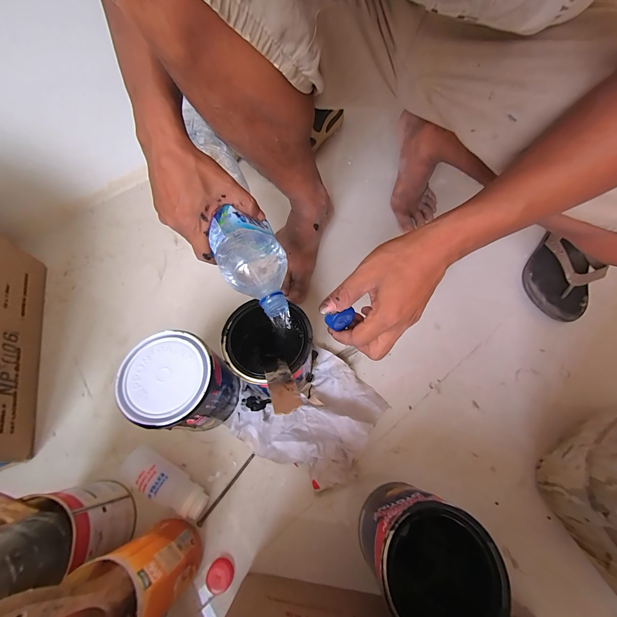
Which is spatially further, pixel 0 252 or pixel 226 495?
pixel 0 252

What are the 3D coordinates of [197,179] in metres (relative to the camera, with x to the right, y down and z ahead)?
(-0.121, -0.140, 0.304)

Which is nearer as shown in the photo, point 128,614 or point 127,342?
point 128,614

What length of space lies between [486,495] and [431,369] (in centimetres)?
17.3

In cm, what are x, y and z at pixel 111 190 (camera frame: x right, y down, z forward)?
(-41.4, -24.8, 58.7)

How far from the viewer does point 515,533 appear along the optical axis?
0.349 m

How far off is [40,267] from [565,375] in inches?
35.73

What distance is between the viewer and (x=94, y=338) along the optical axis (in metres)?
0.472

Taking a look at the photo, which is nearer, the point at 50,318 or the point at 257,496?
the point at 257,496

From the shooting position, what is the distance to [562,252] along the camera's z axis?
1.564 ft

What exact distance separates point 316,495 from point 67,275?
1.888 ft

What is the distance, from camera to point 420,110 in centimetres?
40.0

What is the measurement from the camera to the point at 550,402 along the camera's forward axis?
420mm

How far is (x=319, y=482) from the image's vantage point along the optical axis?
1.224 feet

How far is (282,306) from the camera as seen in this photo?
0.334 metres

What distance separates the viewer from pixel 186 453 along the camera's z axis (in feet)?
1.306

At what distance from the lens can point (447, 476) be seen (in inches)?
15.22

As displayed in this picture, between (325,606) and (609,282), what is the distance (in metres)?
0.636

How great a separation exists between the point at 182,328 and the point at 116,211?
0.327 m

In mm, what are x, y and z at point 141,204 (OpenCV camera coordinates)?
(-356, -222, 596)

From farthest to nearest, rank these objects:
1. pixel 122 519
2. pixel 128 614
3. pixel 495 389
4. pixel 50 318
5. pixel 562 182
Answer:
pixel 50 318
pixel 495 389
pixel 122 519
pixel 128 614
pixel 562 182

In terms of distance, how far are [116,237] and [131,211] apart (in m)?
0.069

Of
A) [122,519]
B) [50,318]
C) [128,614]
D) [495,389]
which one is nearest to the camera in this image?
[128,614]
